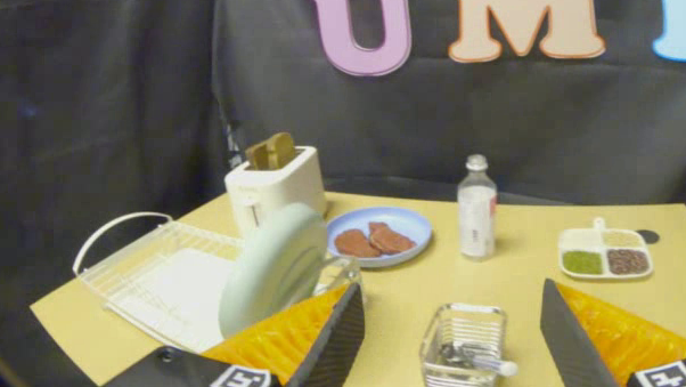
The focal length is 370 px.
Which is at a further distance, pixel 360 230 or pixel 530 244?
pixel 360 230

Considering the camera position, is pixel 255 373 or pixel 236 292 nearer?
pixel 255 373

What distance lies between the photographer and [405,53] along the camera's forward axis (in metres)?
0.825

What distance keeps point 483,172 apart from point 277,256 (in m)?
0.352

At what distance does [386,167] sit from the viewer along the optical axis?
101.8 cm

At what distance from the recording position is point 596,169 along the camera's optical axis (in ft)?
2.306

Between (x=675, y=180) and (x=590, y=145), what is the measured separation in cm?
22.6

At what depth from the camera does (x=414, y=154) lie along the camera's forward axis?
3.143 feet

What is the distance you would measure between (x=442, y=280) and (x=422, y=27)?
25.25 inches

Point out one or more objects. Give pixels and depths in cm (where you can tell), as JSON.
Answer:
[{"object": "rack", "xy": [153, 277]}, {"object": "basket", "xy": [464, 354], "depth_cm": 36.7}, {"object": "pale plate", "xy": [272, 269], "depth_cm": 32.5}]

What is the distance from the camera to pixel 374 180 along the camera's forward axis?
3.458ft

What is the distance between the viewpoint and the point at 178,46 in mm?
955

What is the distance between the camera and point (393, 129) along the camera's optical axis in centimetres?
95.2

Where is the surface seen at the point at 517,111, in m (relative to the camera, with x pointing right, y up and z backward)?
(0.392, 0.213, -0.759)

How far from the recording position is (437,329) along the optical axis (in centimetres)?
35.2

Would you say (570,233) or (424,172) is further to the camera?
(424,172)

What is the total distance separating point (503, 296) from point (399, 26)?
71.1 cm

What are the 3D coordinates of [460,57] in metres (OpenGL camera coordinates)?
(0.257, 0.354, -0.764)
